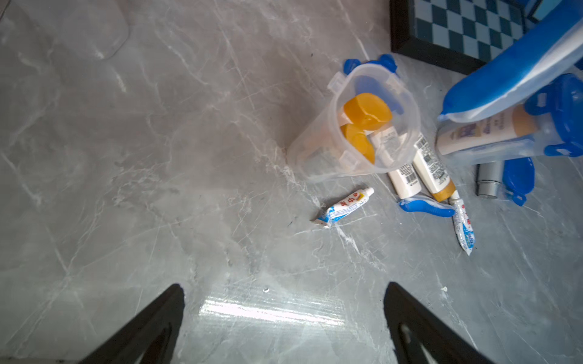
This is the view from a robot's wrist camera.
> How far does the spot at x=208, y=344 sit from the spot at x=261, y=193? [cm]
Approximately 17.1 centimeters.
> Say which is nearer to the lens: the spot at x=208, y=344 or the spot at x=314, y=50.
The spot at x=208, y=344.
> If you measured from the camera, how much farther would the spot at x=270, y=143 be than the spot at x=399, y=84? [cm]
Approximately 10.5 centimeters.
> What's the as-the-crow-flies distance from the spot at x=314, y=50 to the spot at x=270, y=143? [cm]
Approximately 15.8 centimeters.
